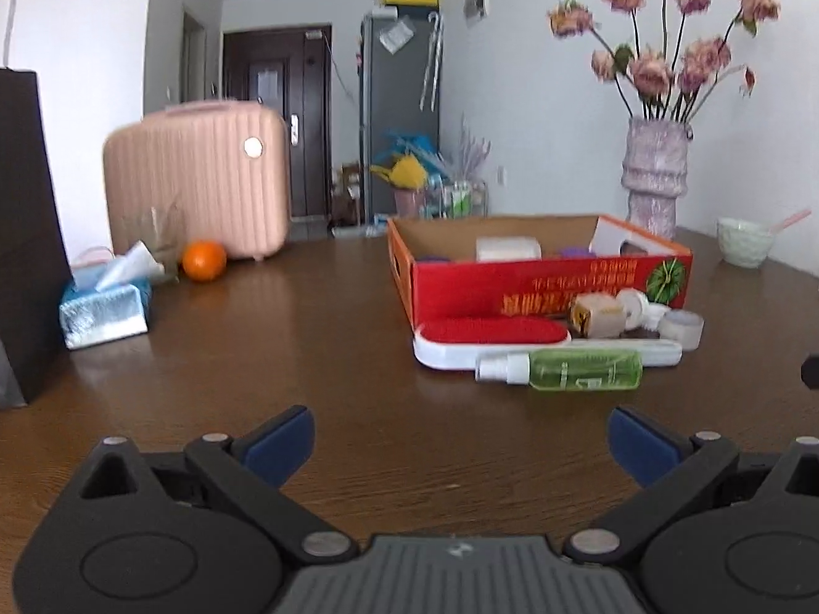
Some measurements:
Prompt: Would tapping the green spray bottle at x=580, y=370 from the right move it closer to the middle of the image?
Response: yes

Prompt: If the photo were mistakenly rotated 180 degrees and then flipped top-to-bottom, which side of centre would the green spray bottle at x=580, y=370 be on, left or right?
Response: left

